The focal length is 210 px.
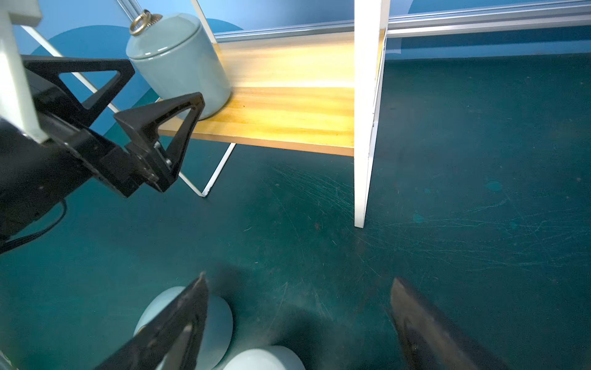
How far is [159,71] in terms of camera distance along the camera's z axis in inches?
7.70

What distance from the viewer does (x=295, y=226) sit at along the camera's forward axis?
1.089 feet

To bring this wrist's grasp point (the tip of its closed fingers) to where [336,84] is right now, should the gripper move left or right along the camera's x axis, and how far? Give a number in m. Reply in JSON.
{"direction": "right", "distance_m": 0.045}

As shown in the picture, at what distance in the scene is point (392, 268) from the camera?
271 millimetres

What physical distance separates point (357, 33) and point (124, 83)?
238 millimetres

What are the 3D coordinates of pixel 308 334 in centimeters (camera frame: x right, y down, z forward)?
(1.7, 17.8, 25.1)

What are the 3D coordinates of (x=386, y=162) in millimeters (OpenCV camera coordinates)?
(158, -24, 359)

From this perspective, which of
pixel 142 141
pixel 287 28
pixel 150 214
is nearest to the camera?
pixel 142 141

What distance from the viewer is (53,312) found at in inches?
13.14

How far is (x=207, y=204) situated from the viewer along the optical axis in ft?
1.286

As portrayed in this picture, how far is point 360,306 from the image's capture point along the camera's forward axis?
0.840ft

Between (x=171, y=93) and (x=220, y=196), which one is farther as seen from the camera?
(x=220, y=196)

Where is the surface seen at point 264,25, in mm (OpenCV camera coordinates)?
(-84, -382, 559)

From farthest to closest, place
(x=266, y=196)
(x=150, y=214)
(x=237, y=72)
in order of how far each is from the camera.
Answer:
(x=150, y=214) → (x=266, y=196) → (x=237, y=72)

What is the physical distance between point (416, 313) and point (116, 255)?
1.557 feet

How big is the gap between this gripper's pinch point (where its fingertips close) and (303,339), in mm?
203

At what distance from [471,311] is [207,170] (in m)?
0.462

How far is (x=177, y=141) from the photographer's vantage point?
0.186 m

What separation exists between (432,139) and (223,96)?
1.142 ft

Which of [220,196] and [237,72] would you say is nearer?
[237,72]

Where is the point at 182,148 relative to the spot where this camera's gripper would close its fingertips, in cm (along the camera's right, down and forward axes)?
(-10.3, -7.4, 9.2)

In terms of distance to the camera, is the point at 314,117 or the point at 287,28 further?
the point at 287,28

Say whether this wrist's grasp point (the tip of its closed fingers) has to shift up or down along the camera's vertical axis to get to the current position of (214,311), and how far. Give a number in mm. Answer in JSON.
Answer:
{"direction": "down", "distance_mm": 101}

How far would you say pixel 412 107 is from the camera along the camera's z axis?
1.364 ft

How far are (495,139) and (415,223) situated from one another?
20.0cm

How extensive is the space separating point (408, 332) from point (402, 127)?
0.378 metres

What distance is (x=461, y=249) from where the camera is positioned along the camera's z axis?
26.6 cm
